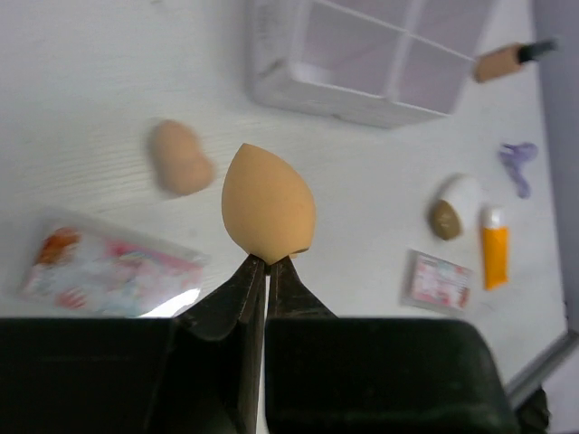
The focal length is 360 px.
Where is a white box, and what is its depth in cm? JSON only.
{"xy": [386, 63], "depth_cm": 29.4}
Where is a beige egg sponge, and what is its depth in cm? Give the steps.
Location: (268, 205)
Endpoints: (224, 183), (313, 233)
Apparent span = √((313 - 224)² + (233 - 183)²) = 102 px
True span ≈ 4.0 cm
Depth = focal length × true span / apparent span = 360 × 4.0 / 102 = 14.1 cm
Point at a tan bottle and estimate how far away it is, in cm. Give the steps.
Location: (507, 61)
Endpoints: (511, 45), (519, 69)
Apparent span = √((519 - 511)² + (69 - 45)²) = 25 px
True span ≈ 3.1 cm
Depth = focal length × true span / apparent span = 360 × 3.1 / 25 = 44.6 cm
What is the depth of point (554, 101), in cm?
60.7
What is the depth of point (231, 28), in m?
0.31
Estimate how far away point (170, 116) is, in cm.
28.5
